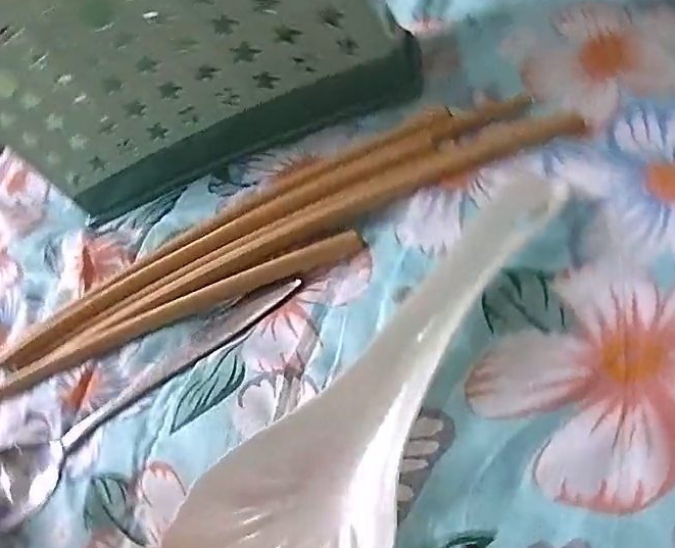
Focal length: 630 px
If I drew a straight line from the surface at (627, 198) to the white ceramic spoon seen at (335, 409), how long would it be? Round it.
11 cm.
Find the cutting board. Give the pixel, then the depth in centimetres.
Not found.
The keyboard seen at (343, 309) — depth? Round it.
Keyboard not found.
